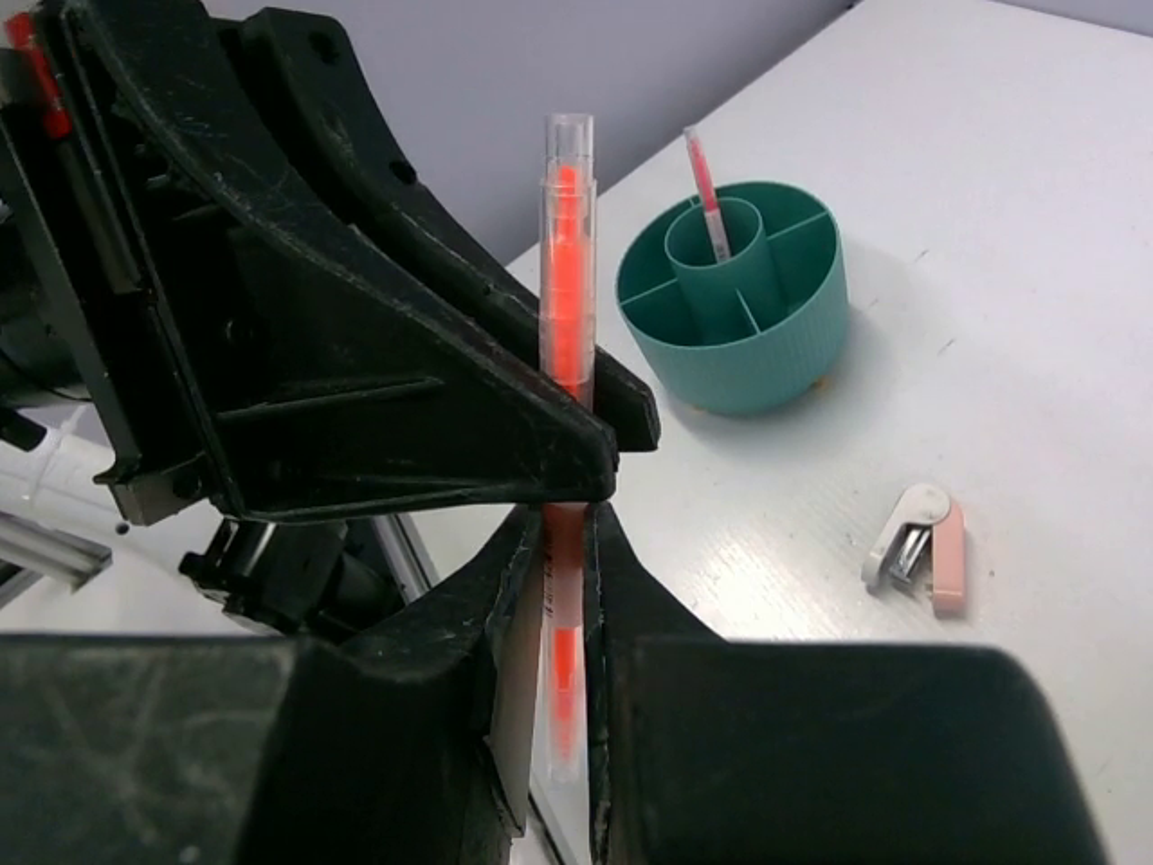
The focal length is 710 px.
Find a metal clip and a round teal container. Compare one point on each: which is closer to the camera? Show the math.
Metal clip: pixel (926, 514), depth: about 39.3 cm
Round teal container: pixel (753, 361), depth: about 43.6 cm
Compare the depths: 39.3 < 43.6
Answer: metal clip
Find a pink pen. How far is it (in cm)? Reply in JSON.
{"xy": [710, 206], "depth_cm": 45.4}
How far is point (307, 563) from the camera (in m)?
0.432
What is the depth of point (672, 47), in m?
0.716
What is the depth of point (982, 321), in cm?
47.2
